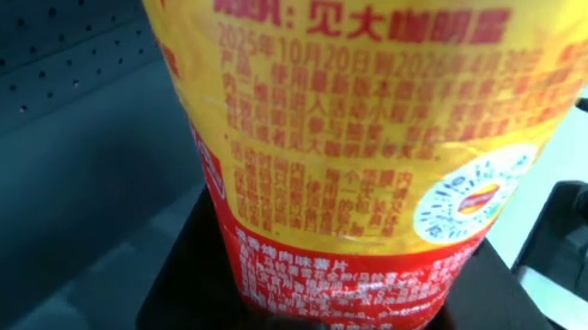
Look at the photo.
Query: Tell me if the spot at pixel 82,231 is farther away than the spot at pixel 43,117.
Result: no
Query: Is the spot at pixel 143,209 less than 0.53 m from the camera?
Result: yes
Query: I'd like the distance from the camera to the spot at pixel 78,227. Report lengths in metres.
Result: ~0.304 m
